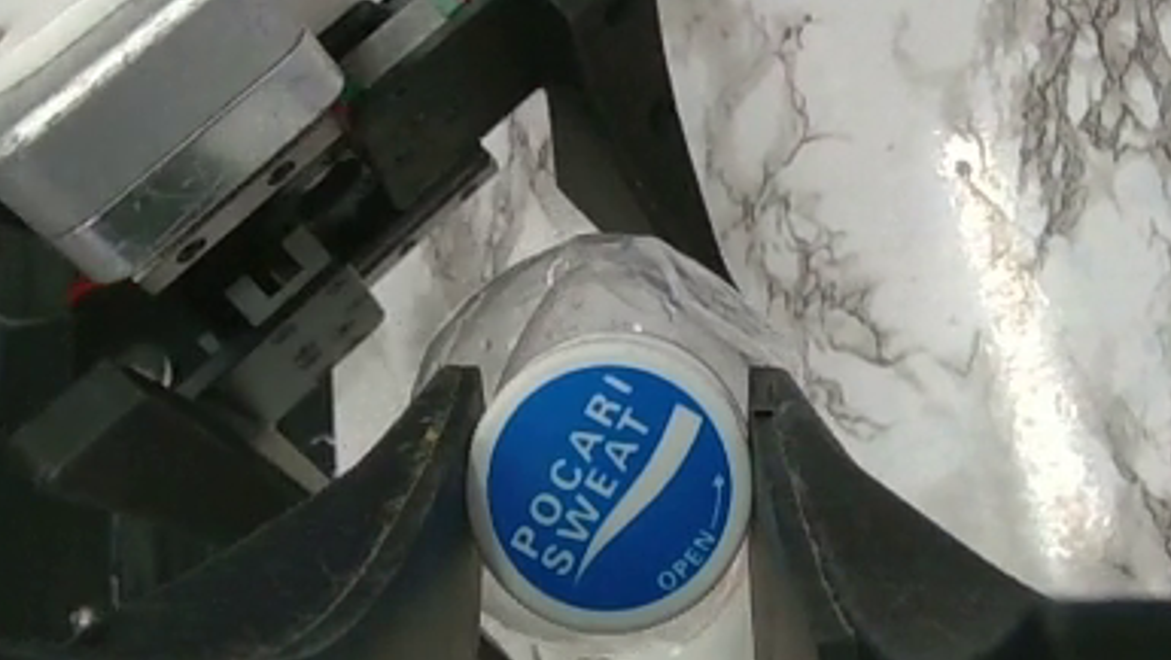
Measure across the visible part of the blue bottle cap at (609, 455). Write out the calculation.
Real size ≈ 3.0 cm
Endpoints: (609, 336), (609, 634)
Size in the image = 634 - 336 = 298 px
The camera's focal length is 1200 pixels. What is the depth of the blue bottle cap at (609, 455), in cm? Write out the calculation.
Depth = focal length × real size / size in the image = 1200 × 3.0 / 298 = 12.1 cm
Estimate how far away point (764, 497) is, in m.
0.115
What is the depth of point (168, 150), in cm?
15.0
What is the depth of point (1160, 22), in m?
0.452
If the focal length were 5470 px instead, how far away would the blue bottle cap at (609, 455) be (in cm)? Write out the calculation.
Depth = focal length × real size / size in the image = 5470 × 3.0 / 298 = 55.1 cm
